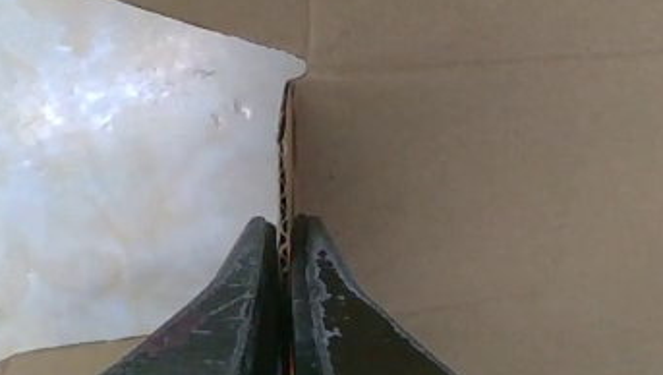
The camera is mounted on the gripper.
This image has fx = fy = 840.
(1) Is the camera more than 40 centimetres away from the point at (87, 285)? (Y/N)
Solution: N
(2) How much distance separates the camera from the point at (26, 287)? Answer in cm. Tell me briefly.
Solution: Approximately 21.8 centimetres.
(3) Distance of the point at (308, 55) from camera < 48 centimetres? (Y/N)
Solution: Y
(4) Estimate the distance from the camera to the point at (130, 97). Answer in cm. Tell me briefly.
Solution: About 21.1 centimetres from the camera.
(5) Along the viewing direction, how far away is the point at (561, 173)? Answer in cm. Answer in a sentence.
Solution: It's 20.8 centimetres away.
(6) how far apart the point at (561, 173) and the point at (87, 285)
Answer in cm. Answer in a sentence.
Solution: It comes to 12.4 centimetres.
